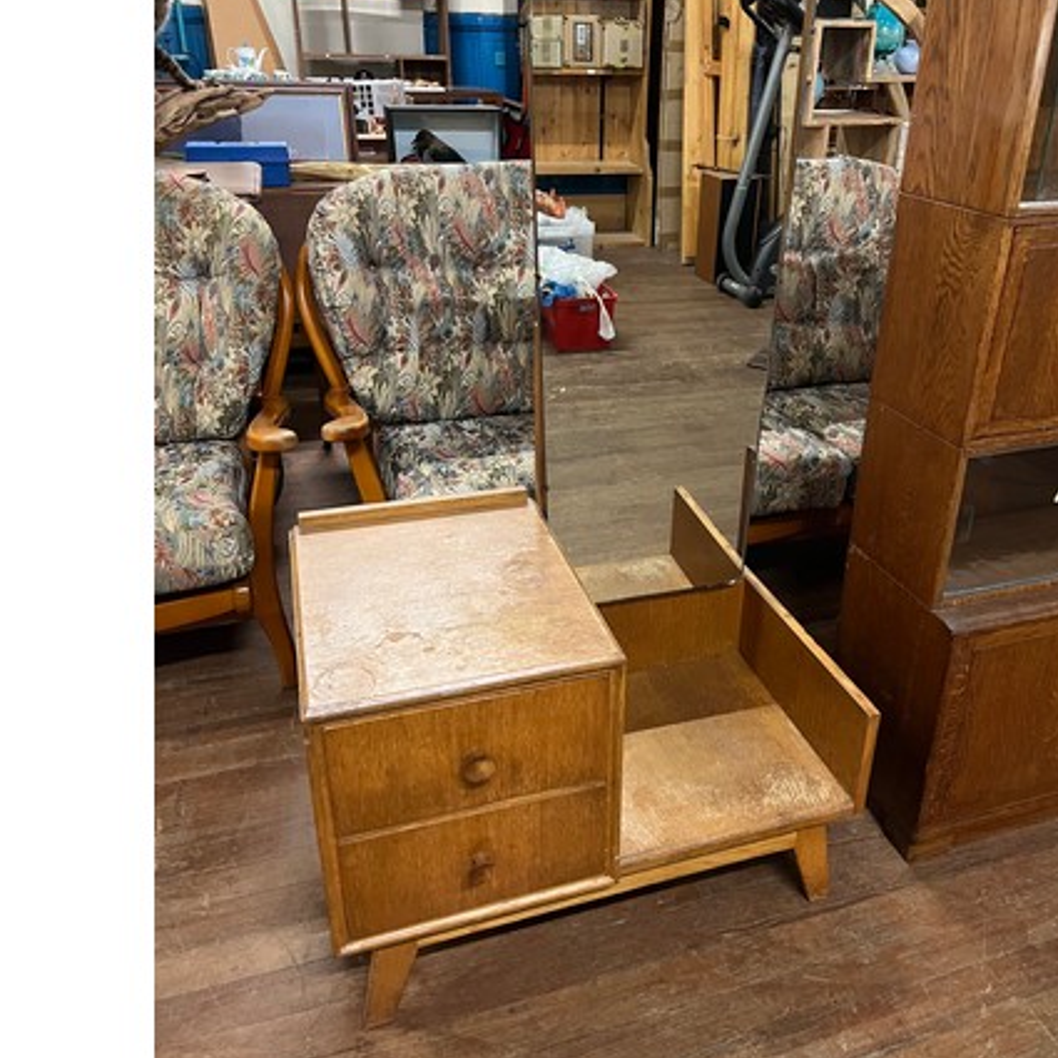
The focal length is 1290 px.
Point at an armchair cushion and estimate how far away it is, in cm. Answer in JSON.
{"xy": [210, 309], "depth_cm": 276.7}
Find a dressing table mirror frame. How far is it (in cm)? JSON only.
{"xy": [698, 130], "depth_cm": 240.3}
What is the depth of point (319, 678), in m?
1.831
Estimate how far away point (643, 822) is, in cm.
212.8
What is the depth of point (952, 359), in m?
2.107
